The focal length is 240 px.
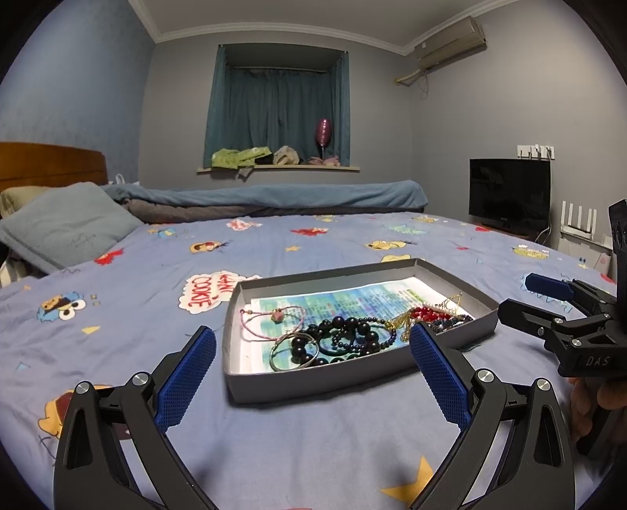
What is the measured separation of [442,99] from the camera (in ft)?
5.799

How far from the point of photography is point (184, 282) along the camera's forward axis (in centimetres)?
39.1

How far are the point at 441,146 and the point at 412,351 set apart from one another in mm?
2482

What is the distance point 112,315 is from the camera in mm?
255

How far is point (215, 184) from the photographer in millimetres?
2087

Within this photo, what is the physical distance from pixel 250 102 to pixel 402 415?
3.153 m

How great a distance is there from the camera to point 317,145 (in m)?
2.783

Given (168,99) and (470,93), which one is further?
(168,99)

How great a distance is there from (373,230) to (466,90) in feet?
6.388

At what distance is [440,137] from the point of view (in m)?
1.930

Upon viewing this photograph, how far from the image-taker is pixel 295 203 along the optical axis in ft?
3.870

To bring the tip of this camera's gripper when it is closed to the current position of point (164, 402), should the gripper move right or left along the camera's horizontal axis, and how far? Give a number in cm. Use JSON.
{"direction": "left", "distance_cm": 4.7}

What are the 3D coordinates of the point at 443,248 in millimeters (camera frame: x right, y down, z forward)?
(344, -31, 578)

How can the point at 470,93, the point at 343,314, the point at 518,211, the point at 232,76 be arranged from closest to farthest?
the point at 343,314
the point at 518,211
the point at 470,93
the point at 232,76

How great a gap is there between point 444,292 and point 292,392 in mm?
262

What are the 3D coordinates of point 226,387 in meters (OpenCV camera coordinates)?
(-0.076, 0.110, 0.180)

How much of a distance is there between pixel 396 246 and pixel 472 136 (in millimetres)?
1796

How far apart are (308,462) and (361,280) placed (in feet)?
0.928

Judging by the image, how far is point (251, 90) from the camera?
2.366 meters

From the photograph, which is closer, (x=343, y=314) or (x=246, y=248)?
(x=343, y=314)

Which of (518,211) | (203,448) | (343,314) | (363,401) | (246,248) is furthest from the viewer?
(518,211)

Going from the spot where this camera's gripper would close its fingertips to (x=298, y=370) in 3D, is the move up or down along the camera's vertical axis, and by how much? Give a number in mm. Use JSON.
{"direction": "down", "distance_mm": 45}

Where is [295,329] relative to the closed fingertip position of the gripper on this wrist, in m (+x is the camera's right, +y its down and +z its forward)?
(-0.020, 0.042, 0.130)

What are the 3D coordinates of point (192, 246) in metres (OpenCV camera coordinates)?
(-0.351, -0.040, 0.641)

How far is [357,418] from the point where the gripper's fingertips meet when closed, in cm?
9.0

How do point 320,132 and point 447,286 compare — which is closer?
point 447,286

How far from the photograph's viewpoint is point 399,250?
57.0cm
